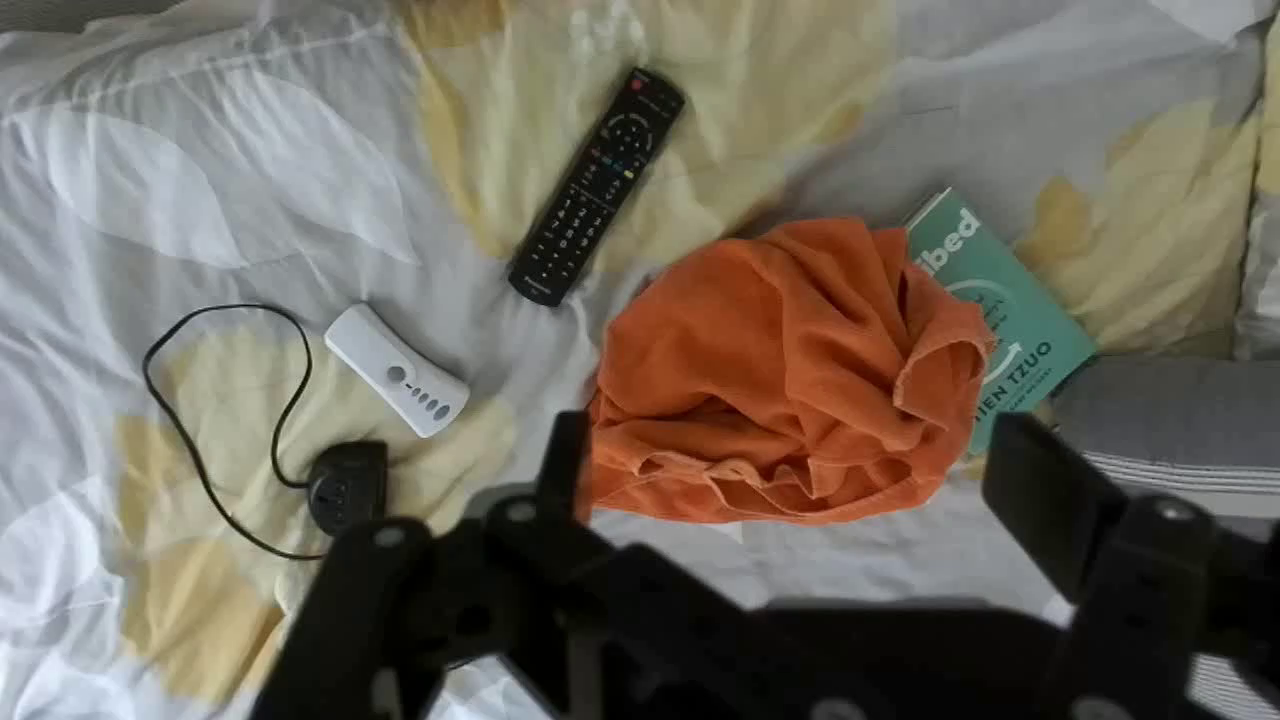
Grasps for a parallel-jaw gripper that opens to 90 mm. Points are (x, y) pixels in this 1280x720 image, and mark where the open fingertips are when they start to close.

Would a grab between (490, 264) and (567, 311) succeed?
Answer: No

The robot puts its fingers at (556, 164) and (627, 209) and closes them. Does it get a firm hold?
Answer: Yes

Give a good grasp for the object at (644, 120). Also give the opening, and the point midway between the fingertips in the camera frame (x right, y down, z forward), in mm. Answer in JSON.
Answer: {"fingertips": [[550, 163], [630, 214]], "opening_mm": 79, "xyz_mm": [-46, -147, 622]}

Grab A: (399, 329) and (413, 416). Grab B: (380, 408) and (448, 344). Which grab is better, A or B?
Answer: B

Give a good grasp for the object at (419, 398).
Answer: [[383, 409], [431, 336]]

